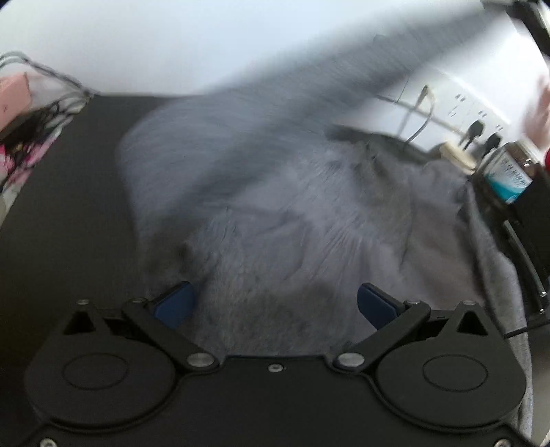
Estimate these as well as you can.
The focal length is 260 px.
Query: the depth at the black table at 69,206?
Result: 15.9 centimetres
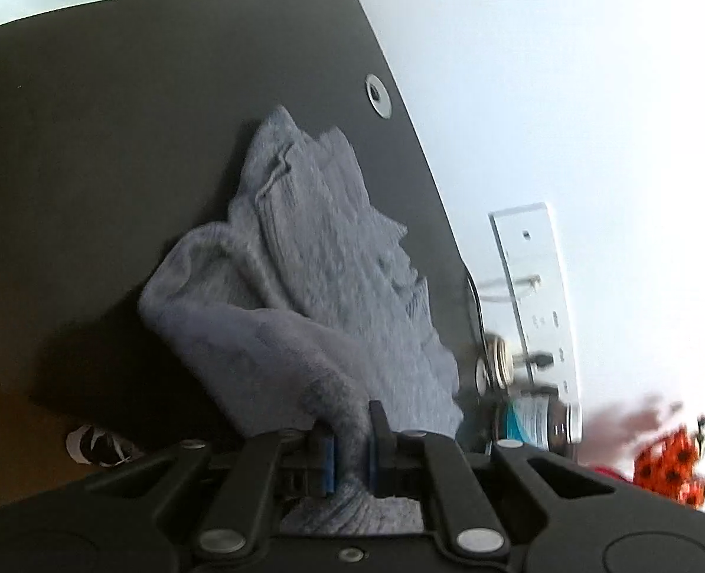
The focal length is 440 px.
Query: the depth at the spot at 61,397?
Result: 16.0 centimetres
